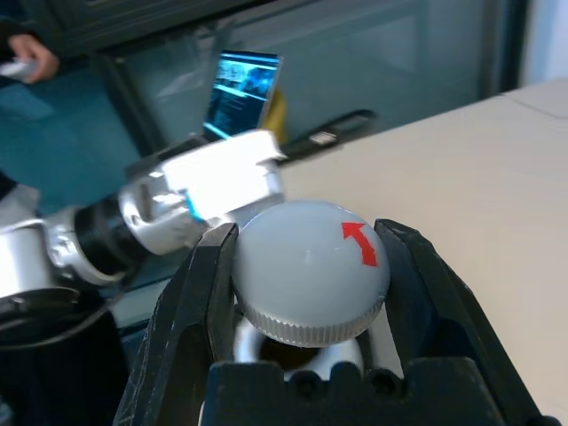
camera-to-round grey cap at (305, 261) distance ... 106mm
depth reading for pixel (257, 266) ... 107mm
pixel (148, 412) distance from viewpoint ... 61mm
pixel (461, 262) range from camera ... 371mm
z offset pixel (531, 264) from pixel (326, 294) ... 244mm
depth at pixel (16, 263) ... 250mm
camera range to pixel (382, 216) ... 469mm
